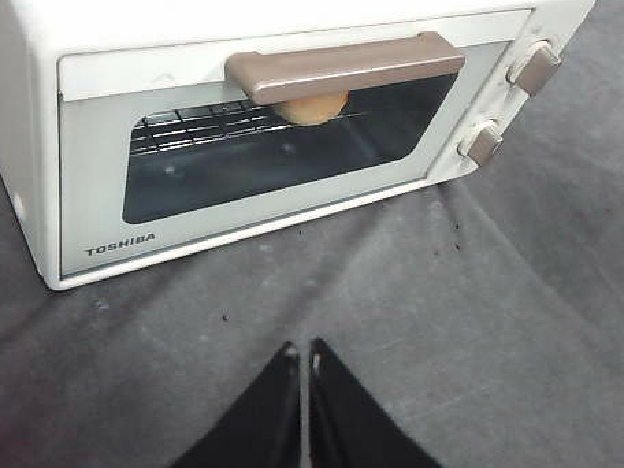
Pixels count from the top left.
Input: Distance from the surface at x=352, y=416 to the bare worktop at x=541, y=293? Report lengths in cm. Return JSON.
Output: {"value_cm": 46.9}
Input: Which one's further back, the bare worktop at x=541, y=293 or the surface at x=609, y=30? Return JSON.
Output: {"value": "surface at x=609, y=30"}
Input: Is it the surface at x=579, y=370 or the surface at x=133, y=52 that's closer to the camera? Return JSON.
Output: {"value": "surface at x=133, y=52"}
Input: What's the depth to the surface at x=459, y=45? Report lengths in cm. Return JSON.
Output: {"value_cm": 37.3}
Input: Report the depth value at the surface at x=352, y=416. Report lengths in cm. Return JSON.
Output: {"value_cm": 8.9}
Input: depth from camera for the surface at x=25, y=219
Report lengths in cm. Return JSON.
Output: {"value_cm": 35.5}
